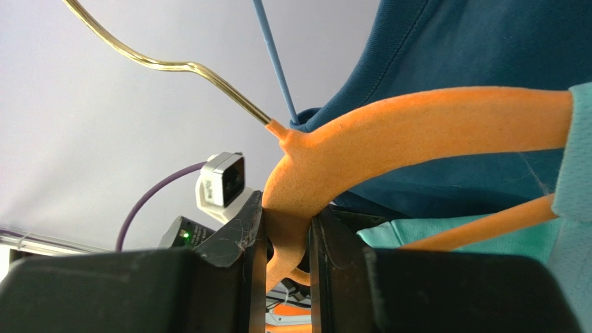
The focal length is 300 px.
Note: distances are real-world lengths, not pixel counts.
**Length of the straight line joining the point at (451,36) and the point at (551,82)? Round it.**
Around 0.05 metres

**How far is the point at (265,226) from where the picture was taken? Round it.**
Around 0.12 metres

**Give me the range from the camera to the point at (551,82). Round it.**
Around 0.13 metres

**From this vantage point, how far off is the point at (67,40)? Round it.**
Around 0.58 metres

**The point at (115,154) nearer to the lens than the point at (451,36)? Answer yes or no.**
No

**I'd like the distance from the camera to the point at (502,147). Round it.**
Around 0.09 metres

**Could you check if the point at (544,110) is closer to the camera than 0.035 metres? Answer yes or no.**
No

